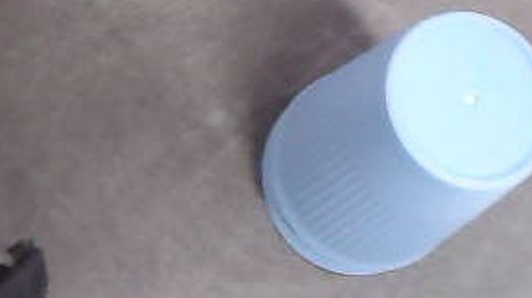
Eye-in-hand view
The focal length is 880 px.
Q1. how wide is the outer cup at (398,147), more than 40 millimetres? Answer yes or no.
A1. Yes

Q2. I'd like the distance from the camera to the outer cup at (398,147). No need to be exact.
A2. 10 inches

